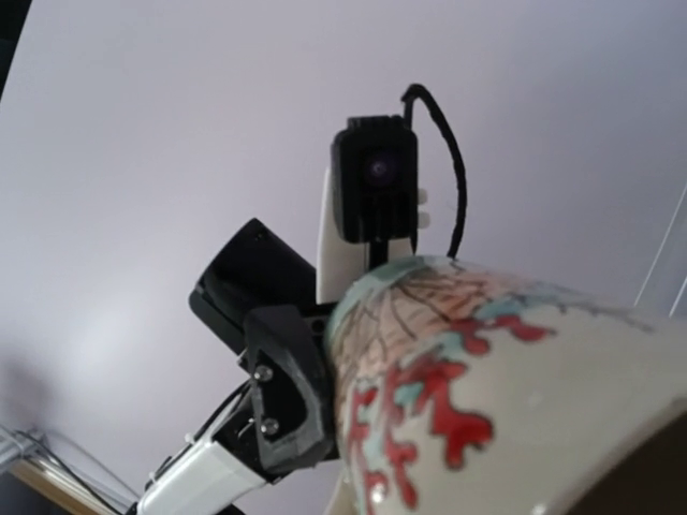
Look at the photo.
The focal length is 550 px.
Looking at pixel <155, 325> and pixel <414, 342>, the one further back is pixel <155, 325>.
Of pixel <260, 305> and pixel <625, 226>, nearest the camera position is pixel <260, 305>.
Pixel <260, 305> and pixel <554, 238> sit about 40 cm from each other.
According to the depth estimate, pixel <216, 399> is 68 cm from the camera.
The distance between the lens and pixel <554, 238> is 58 cm.
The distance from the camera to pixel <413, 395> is 10 cm.
